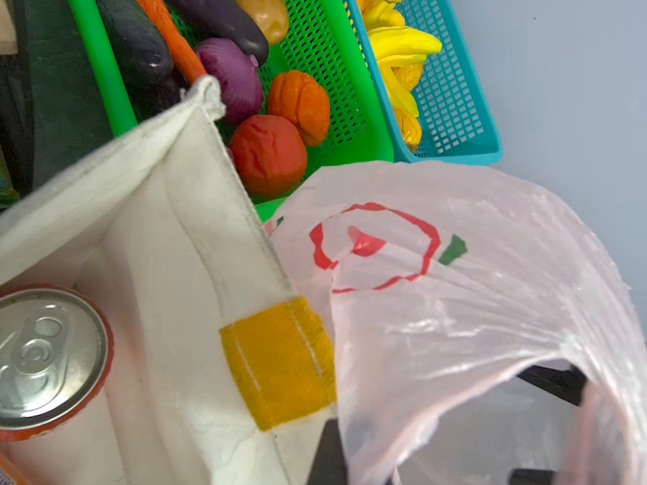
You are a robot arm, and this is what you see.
Question: Please tell me the depth of the point at (x=546, y=148) as seen from the camera.
Answer: 58.8 cm

Question: Along the camera's depth axis, how much farther is the point at (x=381, y=110) than the point at (x=224, y=233)?
Answer: 26.7 cm

Question: Of the point at (x=187, y=240) and the point at (x=619, y=123), which has the smaller depth?
Answer: the point at (x=187, y=240)

